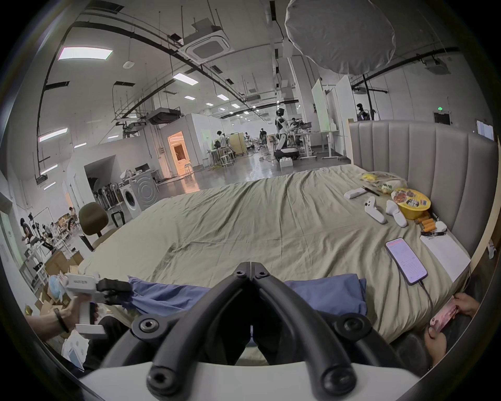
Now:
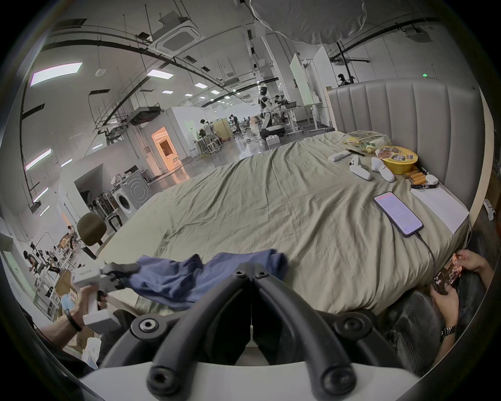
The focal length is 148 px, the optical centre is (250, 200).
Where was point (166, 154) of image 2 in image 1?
[178, 158]
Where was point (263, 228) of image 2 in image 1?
[275, 262]
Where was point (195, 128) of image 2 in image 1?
[210, 138]
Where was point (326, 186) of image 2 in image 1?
[340, 225]
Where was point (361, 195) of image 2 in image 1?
[373, 239]
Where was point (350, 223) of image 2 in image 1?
[361, 268]
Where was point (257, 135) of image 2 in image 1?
[271, 154]
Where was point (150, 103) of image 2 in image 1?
[171, 105]
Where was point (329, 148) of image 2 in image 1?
[345, 183]
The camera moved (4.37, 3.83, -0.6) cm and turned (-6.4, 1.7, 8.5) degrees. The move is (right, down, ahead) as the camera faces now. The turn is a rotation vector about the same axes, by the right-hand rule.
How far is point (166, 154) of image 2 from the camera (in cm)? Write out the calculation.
In image 1: (178, 158)
Lens distortion: too large to triangulate
Estimated depth ~ 681.9 cm
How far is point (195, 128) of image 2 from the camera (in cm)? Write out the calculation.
In image 1: (210, 138)
Lens distortion: too large to triangulate
Estimated depth ~ 692.0 cm
